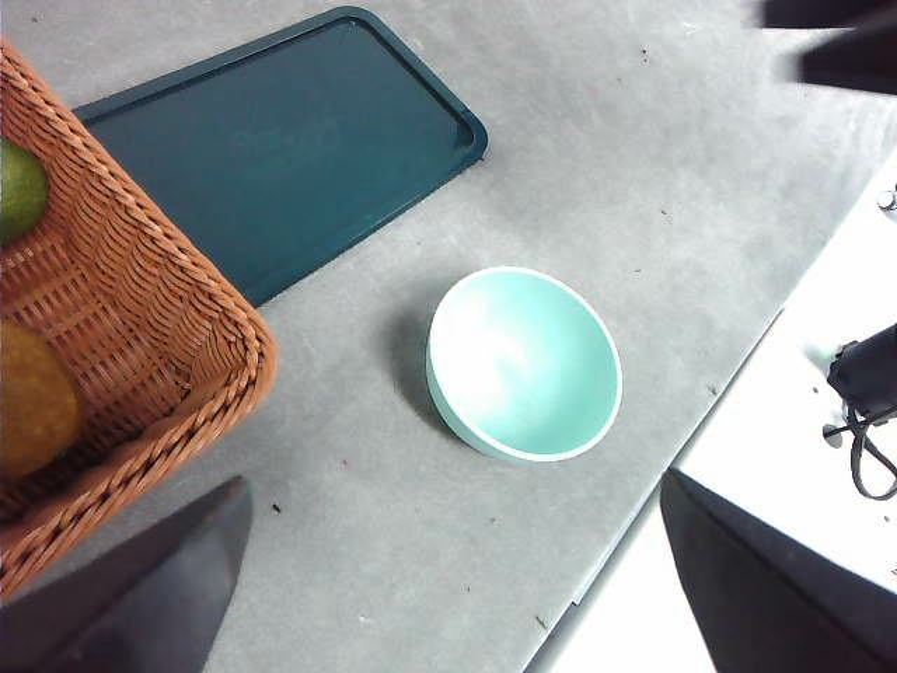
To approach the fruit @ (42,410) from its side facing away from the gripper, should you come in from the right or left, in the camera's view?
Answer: left
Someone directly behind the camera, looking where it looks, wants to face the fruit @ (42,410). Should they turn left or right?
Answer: left
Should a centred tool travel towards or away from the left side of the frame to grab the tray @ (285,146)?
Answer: towards
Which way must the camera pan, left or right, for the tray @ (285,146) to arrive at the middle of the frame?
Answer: left
